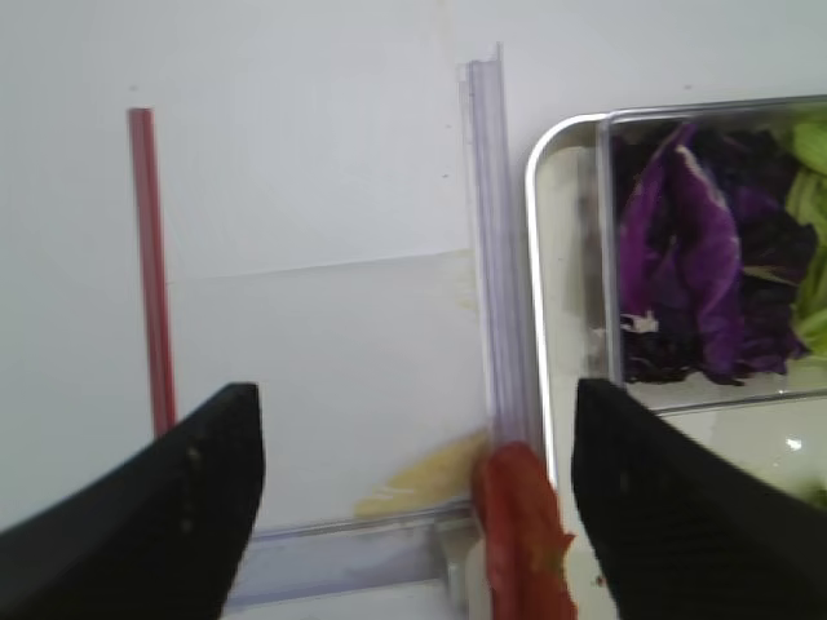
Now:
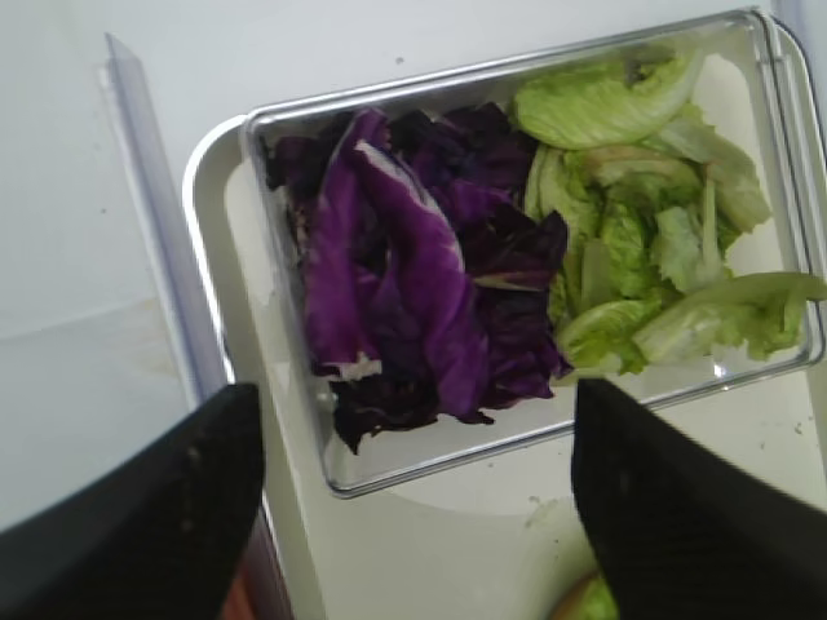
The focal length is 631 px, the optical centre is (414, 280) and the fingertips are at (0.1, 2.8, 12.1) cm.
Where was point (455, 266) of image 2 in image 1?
[734, 253]
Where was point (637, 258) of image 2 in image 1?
out of view
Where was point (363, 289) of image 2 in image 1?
[648, 264]
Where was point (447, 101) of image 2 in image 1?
[731, 124]
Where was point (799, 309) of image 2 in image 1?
out of view
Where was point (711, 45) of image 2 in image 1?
out of view
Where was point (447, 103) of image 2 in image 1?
[730, 126]
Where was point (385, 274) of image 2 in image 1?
[667, 254]
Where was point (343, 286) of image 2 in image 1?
[638, 257]
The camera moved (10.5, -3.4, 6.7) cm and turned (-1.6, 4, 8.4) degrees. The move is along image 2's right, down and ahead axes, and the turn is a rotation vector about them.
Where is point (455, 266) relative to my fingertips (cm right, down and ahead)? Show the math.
In image 1: (734, 253)
Lens distortion: small
Corrected for the turn = (734, 253) rotated by (1.6, -4, -8.4) degrees = (673, 195)
Disparity in x = 673 − 455 = 218 px
Pixels from centre = 673 − 414 = 259 px
Depth = (focal length × move right − pixels from centre × move ahead) ÷ disparity = (631 × 10.5 − 259 × 6.7) ÷ 218 = (6625.5 − 1735.3) ÷ 218 = 4890.2 ÷ 218 = 22.4 cm
Right of the camera = (x − centre x) × depth ÷ focal length = (455 − 414) × 22.4 ÷ 631 = 1.5 cm
Down from the camera = (y − centre y) × depth ÷ focal length = (266 − 280) × 22.4 ÷ 631 = -0.5 cm
From the fingertips = (right, down, depth) − fingertips = (1.5, -0.5, 22.4) − (0.1, 2.8, 12.1) = (1.4, -3.3, 10.3) cm
Would closing now pinch that exact spot? no
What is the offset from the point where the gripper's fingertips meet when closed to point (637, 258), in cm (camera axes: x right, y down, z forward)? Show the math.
In image 1: out of view, so can't triangulate
Estimated depth ≈ 25.5 cm
Right of the camera = (x − centre x) × depth ÷ focal length = (637 − 414) × 25.5 ÷ 631 = 9.0 cm
Down from the camera = (y − centre y) × depth ÷ focal length = (258 − 280) × 25.5 ÷ 631 = -0.9 cm
From the fingertips = (right, down, depth) − fingertips = (9.0, -0.9, 25.5) − (0.1, 2.8, 12.1) = (8.9, -3.7, 13.4) cm
Would closing now pinch that exact spot? no
